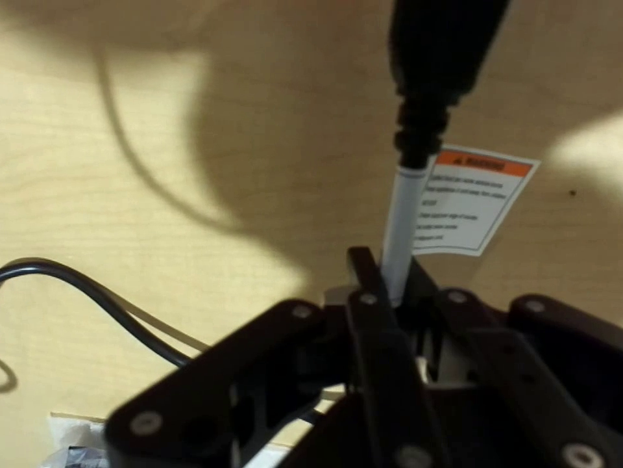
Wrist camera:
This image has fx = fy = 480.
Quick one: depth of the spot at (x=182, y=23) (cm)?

20.2 centimeters.

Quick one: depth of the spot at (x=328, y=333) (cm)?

12.1 centimeters.

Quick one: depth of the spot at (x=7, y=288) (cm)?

30.6 centimeters.

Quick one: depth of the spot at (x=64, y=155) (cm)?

24.7 centimeters.

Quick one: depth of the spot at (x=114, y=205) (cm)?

25.6 centimeters.

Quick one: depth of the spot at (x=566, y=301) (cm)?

22.9 centimeters.

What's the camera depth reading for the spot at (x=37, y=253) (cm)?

28.6 centimeters.

